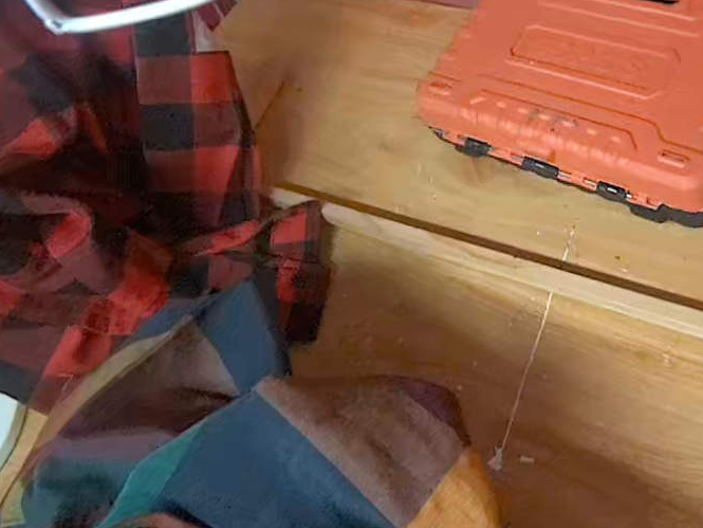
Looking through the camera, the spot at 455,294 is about 55.2 cm away.
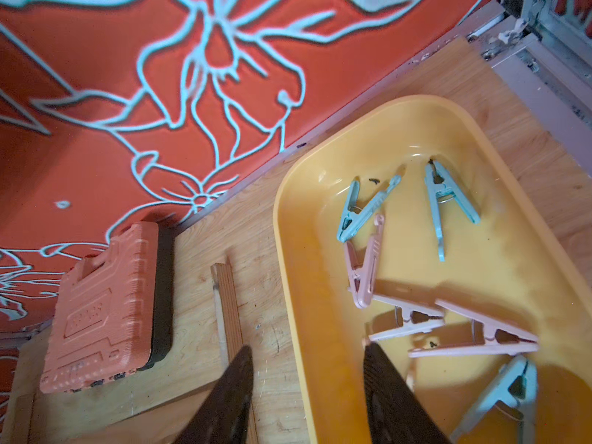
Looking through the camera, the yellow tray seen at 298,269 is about 21.3 cm away.
